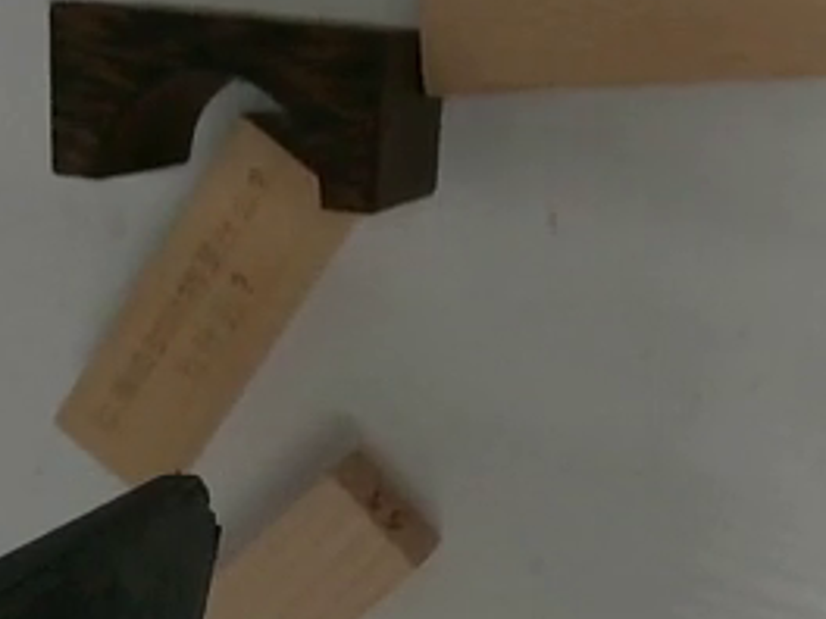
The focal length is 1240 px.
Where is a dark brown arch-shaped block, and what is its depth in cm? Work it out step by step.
Pixel: (139, 73)
Endpoints: (50, 89), (439, 126)
Apparent size = sqrt((439 - 50)**2 + (126 - 89)**2) = 391 px
True size ~ 6.4 cm
Depth = focal length * true size / apparent size = 1240 * 6.4 / 391 = 20.3 cm
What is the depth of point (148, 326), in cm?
22.7
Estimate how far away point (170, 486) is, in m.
0.137
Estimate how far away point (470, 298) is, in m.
0.227
